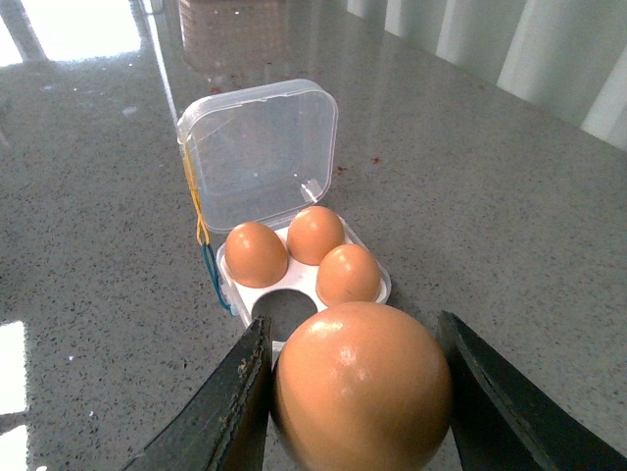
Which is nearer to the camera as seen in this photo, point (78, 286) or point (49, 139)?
point (78, 286)

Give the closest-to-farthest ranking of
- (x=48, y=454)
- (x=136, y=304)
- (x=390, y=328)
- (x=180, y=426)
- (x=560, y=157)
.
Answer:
(x=180, y=426) < (x=390, y=328) < (x=48, y=454) < (x=136, y=304) < (x=560, y=157)

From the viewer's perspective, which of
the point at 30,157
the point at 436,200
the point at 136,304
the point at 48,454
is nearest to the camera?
the point at 48,454

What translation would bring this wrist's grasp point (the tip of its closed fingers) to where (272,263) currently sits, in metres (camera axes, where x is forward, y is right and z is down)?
(0.156, -0.035, -0.007)

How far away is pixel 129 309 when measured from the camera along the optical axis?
0.925ft

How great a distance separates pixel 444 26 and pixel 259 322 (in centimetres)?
72.2

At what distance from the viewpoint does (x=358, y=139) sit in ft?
1.56

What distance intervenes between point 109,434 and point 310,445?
0.645 ft

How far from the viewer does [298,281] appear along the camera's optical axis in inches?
10.38

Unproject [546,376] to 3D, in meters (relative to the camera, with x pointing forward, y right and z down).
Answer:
(0.253, 0.151, 0.089)

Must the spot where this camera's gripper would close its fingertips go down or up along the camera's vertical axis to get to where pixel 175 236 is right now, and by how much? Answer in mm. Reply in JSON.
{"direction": "up", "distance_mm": 26}

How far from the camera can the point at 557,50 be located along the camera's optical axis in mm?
533

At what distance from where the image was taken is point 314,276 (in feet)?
0.87

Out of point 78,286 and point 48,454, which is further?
point 78,286

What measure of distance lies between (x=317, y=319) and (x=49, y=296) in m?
0.28

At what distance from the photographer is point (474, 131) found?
501mm

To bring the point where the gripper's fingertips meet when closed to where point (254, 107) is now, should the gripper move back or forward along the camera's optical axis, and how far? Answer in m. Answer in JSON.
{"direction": "forward", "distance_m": 0.137}

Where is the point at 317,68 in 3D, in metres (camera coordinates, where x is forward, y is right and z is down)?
(0.638, 0.005, -0.282)

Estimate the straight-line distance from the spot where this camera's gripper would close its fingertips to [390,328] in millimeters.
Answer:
17

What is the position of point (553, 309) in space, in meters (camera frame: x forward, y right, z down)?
(0.293, 0.181, 0.052)

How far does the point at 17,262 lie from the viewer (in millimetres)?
312

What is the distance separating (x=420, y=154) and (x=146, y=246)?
311 mm

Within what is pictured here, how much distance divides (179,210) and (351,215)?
16.0 cm

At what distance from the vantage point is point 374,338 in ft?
0.27

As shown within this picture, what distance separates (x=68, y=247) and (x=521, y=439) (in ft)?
1.17

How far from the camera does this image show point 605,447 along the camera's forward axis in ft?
0.19

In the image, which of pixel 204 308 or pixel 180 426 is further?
pixel 204 308
